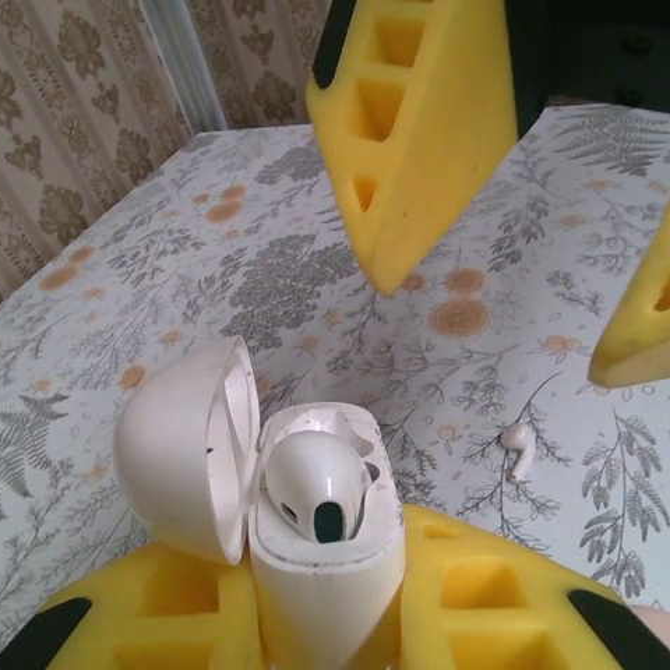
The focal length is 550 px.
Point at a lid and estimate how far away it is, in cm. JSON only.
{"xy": [189, 447], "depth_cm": 6.2}
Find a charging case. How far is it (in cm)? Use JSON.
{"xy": [328, 603], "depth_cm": 6.2}
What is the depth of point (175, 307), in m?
0.46
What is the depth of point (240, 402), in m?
0.09
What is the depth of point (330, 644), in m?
0.06
